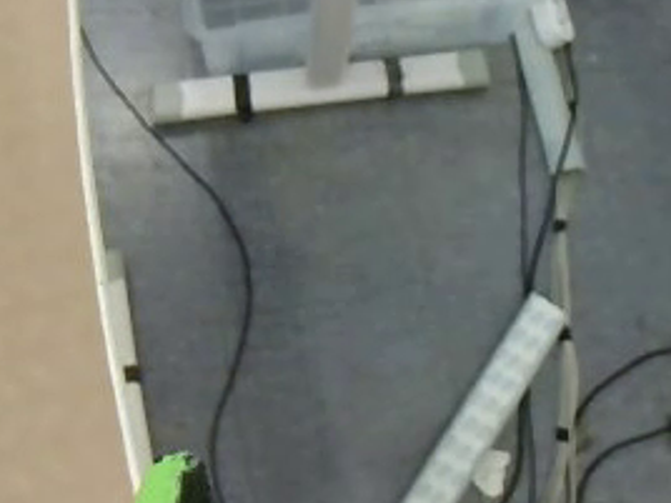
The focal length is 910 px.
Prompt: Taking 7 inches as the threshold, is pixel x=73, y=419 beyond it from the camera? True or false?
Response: true

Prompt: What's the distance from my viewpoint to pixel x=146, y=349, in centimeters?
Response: 122.9 centimeters

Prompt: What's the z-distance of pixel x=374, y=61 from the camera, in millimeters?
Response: 1345 millimeters

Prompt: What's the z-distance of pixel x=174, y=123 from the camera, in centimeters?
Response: 133.2 centimeters

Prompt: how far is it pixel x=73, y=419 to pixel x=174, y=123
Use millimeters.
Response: 1036 millimeters

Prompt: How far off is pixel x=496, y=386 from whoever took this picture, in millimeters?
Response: 1194 millimeters

